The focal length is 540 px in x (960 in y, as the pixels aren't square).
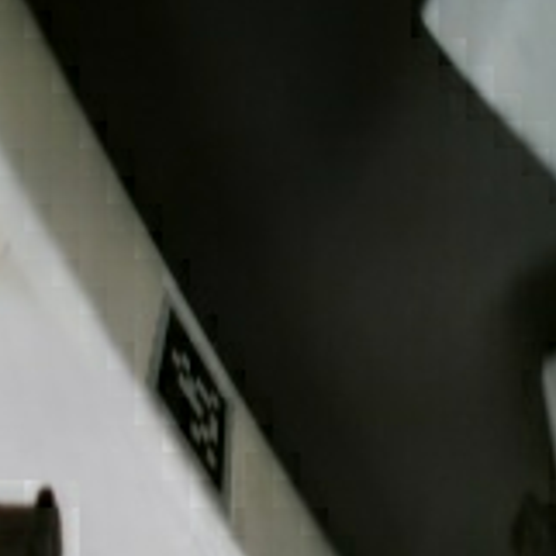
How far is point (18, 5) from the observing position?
0.373 feet

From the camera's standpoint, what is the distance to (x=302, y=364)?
0.456ft

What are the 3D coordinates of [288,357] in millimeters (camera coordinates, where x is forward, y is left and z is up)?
(138, -3, -11)

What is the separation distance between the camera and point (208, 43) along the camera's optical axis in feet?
0.387

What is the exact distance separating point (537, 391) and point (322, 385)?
55mm

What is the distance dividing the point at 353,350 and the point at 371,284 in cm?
1.1

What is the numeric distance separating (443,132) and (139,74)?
69mm

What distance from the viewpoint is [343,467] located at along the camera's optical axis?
0.147 metres

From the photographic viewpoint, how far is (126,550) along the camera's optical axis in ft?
0.495

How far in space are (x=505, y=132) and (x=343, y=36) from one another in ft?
0.128

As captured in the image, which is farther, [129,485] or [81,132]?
[129,485]

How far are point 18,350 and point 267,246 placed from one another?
6.3 centimetres

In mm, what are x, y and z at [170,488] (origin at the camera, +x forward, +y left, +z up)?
(112, 22, -24)

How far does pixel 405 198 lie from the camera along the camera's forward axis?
12.9 cm

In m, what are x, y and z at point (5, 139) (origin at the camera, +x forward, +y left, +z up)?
(0.101, 0.052, 0.015)

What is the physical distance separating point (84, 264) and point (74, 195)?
1.0 centimetres

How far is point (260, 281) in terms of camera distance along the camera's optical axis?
13.3 cm

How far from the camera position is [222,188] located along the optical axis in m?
0.126

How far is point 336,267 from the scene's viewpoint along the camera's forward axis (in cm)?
13.2

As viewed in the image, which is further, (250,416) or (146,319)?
(250,416)

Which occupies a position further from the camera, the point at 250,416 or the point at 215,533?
the point at 250,416
